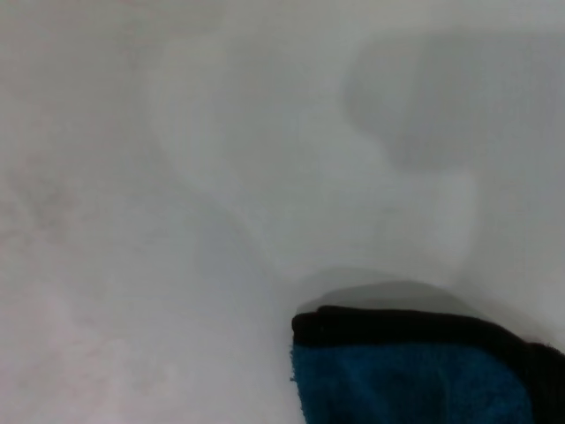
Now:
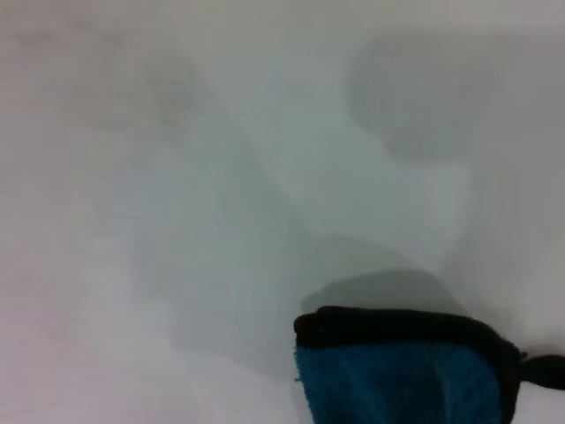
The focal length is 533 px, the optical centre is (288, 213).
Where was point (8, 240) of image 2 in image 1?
out of view
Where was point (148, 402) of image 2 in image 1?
out of view
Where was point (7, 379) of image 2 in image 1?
out of view
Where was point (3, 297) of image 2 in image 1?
out of view
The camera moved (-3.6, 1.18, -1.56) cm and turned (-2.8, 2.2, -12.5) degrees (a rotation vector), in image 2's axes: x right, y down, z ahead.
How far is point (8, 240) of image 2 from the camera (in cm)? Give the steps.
Same point in image 1: out of view, so can't triangulate
Depth by eye ~ 21.7 cm
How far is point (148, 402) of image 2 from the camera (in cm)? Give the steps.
Same point in image 1: out of view, so can't triangulate
Depth by eye ~ 22.3 cm
